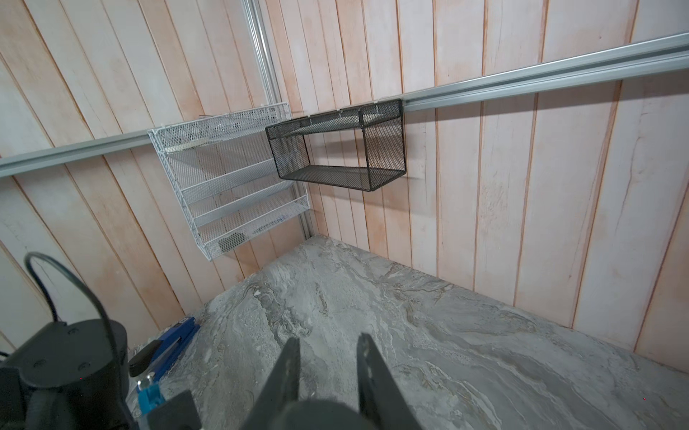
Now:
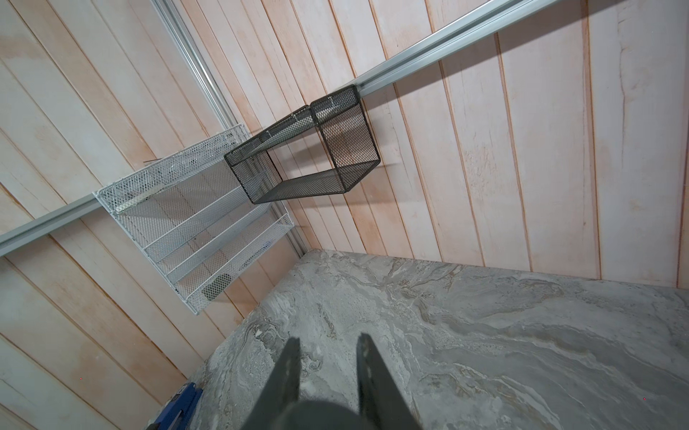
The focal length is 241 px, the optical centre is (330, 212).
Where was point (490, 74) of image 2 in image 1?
[522, 124]
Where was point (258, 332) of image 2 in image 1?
[257, 292]
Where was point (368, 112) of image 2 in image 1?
[406, 126]
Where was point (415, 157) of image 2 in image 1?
[437, 177]
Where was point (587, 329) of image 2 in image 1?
[547, 364]
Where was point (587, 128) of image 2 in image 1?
[593, 195]
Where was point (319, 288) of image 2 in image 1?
[319, 269]
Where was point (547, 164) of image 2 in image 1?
[552, 216]
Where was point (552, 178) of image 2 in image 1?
[552, 230]
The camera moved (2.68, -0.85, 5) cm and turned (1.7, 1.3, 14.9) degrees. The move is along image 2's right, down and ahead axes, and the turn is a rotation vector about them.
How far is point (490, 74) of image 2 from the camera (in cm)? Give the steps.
Same point in image 1: (522, 124)
Lens distortion: small, but non-square pixels can throw off triangulation
Estimated depth ≈ 32.2 cm
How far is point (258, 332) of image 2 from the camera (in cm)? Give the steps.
Same point in image 1: (257, 292)
Lens distortion: small, but non-square pixels can throw off triangulation
Estimated depth ≈ 61.2 cm
